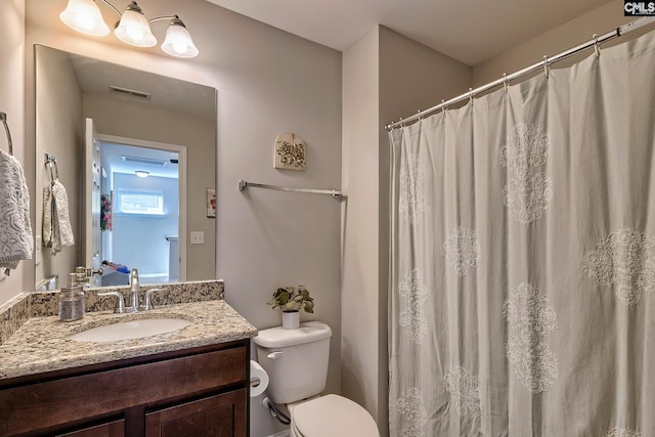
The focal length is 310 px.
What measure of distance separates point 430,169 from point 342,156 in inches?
26.9

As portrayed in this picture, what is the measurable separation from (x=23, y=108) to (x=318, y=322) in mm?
1681

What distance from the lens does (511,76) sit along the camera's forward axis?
1.19 metres

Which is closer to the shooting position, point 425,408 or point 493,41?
point 425,408

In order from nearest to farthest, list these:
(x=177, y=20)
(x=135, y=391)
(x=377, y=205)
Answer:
(x=135, y=391) → (x=177, y=20) → (x=377, y=205)

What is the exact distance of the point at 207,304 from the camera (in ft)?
4.96

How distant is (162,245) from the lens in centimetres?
152

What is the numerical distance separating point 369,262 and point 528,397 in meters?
0.92

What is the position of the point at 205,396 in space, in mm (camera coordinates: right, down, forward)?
(-418, 609, 1075)

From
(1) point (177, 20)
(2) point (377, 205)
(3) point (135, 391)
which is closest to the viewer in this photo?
(3) point (135, 391)

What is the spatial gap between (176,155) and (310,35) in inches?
42.1

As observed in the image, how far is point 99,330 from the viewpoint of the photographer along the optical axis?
1217 mm

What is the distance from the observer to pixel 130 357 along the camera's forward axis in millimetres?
949

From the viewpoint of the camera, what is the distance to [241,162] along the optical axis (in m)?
1.72

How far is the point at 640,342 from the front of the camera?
2.96 ft

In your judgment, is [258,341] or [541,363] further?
[258,341]

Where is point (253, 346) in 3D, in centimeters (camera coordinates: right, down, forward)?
(-40, 69, 169)

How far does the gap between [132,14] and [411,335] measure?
76.1 inches

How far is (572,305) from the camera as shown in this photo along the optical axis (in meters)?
1.01

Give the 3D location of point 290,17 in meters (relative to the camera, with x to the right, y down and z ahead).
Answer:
(-0.21, -1.11, 1.73)

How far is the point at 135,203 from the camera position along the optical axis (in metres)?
1.50

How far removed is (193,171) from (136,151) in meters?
0.26

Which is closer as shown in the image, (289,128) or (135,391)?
(135,391)
